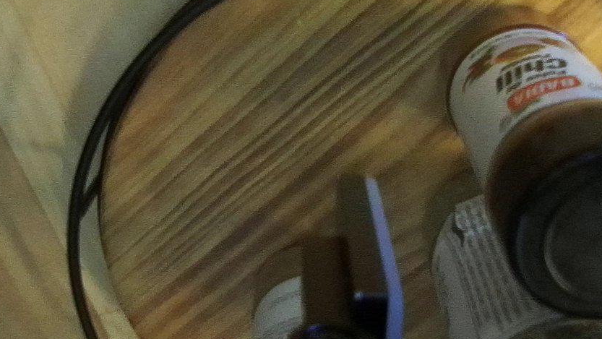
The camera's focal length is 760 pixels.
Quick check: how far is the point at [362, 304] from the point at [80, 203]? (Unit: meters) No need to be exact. 0.17 m
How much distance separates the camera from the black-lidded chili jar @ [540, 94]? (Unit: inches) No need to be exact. 7 in
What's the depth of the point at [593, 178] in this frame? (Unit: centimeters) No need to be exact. 16 cm
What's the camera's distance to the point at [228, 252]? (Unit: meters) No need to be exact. 0.29 m
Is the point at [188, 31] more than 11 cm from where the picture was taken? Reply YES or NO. YES
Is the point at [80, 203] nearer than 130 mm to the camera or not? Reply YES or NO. NO
